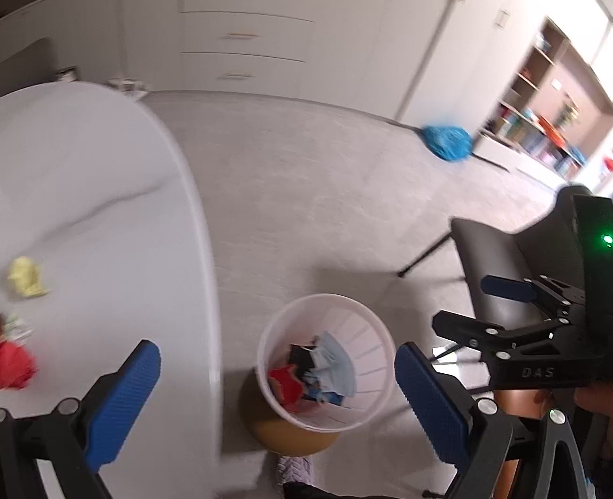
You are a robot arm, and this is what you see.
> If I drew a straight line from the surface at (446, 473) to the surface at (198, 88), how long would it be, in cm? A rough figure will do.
253
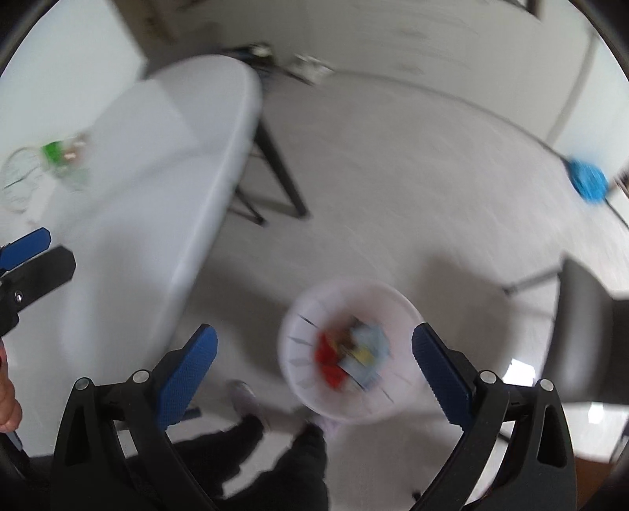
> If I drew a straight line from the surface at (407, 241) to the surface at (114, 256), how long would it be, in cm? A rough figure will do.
99
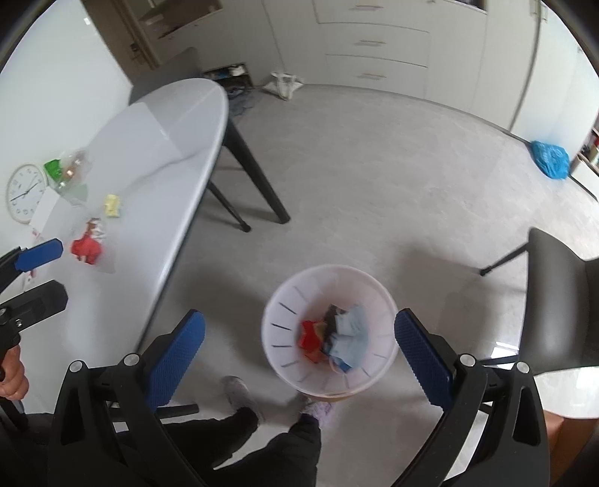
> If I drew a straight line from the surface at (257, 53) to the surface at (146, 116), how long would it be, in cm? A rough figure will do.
161
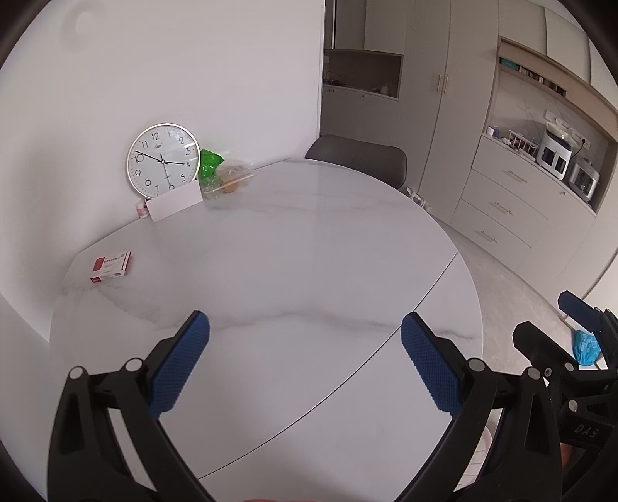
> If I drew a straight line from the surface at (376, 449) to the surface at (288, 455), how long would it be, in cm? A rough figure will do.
14
